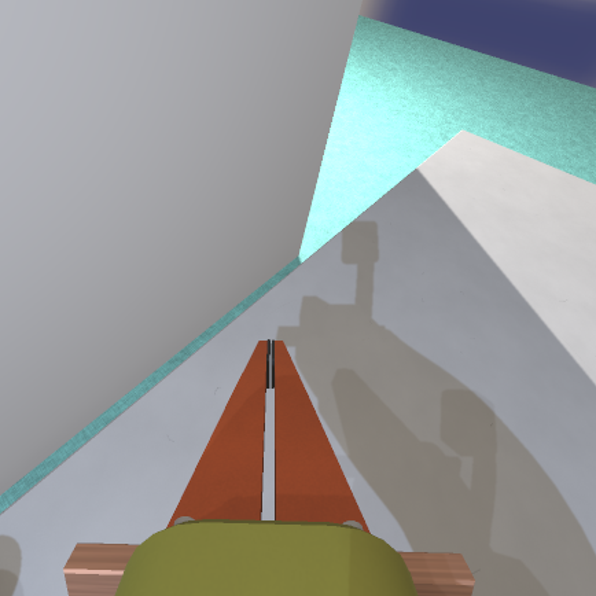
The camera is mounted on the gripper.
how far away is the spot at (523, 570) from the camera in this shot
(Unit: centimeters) Approx. 25 cm.
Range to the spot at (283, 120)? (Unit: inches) Approx. 26 in.
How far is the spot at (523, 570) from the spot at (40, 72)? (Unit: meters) Approx. 0.59 m.
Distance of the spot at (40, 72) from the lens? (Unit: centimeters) Approx. 29 cm.
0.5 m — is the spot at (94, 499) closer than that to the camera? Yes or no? Yes.
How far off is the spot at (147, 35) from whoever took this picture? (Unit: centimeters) Approx. 34 cm.
